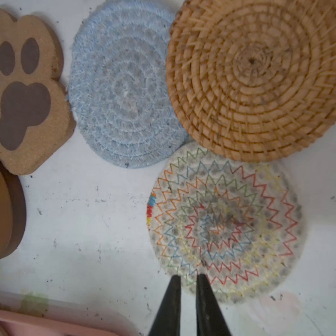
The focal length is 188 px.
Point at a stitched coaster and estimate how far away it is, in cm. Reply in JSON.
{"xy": [227, 224], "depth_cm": 12.8}
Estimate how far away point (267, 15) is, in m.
0.107
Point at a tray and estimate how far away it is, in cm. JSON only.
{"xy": [11, 317], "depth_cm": 17.8}
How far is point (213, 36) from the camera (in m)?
0.114
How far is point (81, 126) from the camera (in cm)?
14.5
